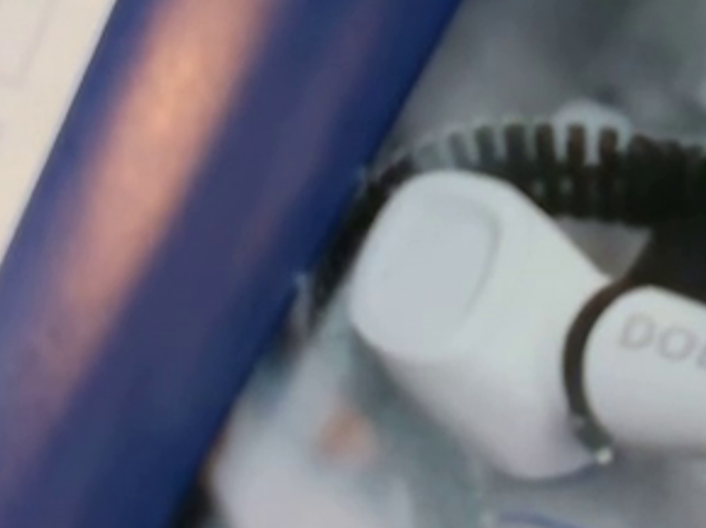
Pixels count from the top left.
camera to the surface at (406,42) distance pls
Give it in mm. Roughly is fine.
114
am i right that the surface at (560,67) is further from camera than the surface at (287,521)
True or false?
False.
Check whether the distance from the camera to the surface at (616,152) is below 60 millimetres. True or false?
False.
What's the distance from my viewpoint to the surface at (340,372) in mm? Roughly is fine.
128
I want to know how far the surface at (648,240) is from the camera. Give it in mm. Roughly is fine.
111
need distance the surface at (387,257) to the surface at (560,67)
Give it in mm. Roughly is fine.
20
